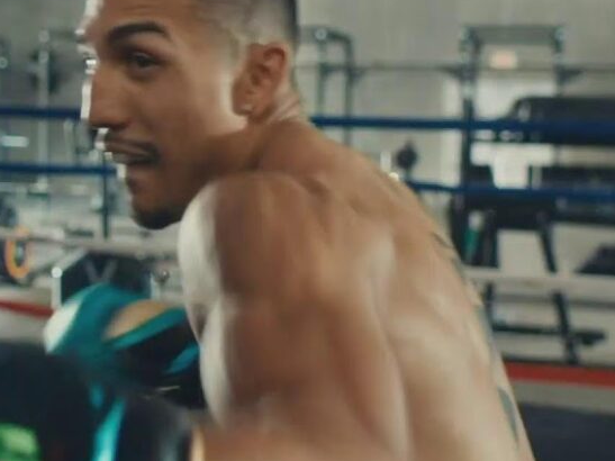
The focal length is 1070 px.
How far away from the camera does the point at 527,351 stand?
14.0 ft

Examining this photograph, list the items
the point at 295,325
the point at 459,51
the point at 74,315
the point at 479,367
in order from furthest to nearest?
the point at 459,51 > the point at 74,315 > the point at 479,367 > the point at 295,325

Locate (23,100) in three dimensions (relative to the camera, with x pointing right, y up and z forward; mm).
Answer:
(-2187, 999, 8039)

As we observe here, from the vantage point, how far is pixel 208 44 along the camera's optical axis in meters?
1.05

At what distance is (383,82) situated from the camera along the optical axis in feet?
23.7

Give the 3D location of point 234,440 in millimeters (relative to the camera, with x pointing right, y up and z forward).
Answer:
(-48, -136, 699)

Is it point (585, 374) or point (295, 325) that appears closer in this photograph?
point (295, 325)

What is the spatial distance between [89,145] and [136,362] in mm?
5308

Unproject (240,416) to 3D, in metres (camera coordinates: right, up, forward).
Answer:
(-0.05, -0.13, 0.75)

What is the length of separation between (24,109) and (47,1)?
442cm

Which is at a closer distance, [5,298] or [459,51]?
[5,298]

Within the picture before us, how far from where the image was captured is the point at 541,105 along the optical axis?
5346 mm

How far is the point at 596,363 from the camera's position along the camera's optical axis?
3.94 m

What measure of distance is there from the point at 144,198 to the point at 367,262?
1.09 ft

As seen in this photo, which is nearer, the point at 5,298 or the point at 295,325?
the point at 295,325

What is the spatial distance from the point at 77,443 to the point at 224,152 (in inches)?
21.0

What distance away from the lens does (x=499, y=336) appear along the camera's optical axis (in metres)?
4.42

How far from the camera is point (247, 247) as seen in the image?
0.81 m

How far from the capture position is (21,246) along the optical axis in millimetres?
4904

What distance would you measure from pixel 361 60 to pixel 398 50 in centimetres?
25

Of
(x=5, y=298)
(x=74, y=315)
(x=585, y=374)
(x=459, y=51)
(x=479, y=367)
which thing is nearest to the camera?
(x=479, y=367)

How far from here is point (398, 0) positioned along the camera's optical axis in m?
7.20

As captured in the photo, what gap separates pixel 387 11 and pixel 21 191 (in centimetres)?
277
